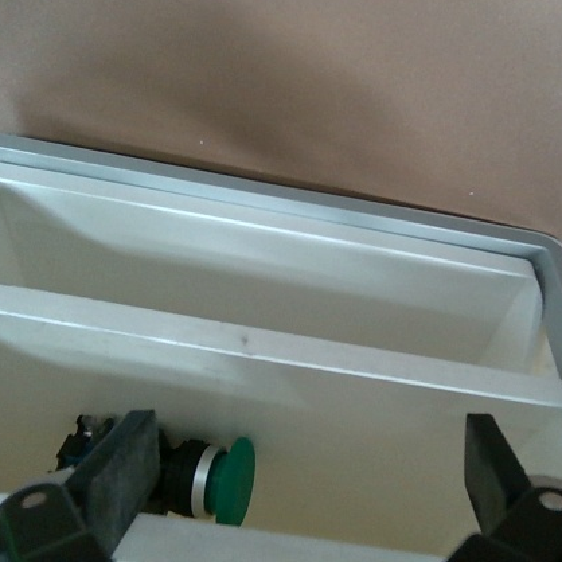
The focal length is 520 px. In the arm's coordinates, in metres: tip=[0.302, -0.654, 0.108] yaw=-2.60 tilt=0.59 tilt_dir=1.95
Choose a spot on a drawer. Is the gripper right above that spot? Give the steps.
Drawer: pixel (260, 347)
Going straight down, the gripper lands at: (311, 442)
Error right in the image ≈ -0.021 m
Error up in the image ≈ 0.012 m
Image right, in the arm's axes = (cos(yaw), sin(yaw)) = (cos(-2.60), sin(-2.60)) = (-0.857, -0.516)
Image up, in the arm's axes = (-sin(yaw), cos(yaw)) = (0.516, -0.857)
Move = error right · image right + error up · image up = -0.021 · (-0.857, -0.516) + 0.012 · (0.516, -0.857) = (0.024, 0.001) m
New position = tip + move = (0.302, -0.654) + (0.024, 0.001) = (0.326, -0.653) m
Distance to move = √(0.024² + 0.001²) = 0.024 m
Lined up (within 0.02 m)? 0.024 ≥ 0.02, so no
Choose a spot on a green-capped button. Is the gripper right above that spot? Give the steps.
Green-capped button: pixel (218, 480)
Going straight down, the gripper lands at: (311, 442)
Error right in the image ≈ -0.042 m
Error up in the image ≈ -0.052 m
Image right, in the arm's axes = (cos(yaw), sin(yaw)) = (cos(-2.60), sin(-2.60)) = (-0.857, -0.516)
Image up, in the arm's axes = (-sin(yaw), cos(yaw)) = (0.516, -0.857)
Move = error right · image right + error up · image up = -0.042 · (-0.857, -0.516) + (-0.052) · (0.516, -0.857) = (0.009, 0.066) m
New position = tip + move = (0.302, -0.654) + (0.009, 0.066) = (0.311, -0.588) m
Distance to move = √(0.009² + 0.066²) = 0.067 m
Lined up (within 0.02 m)? 0.067 ≥ 0.02, so no
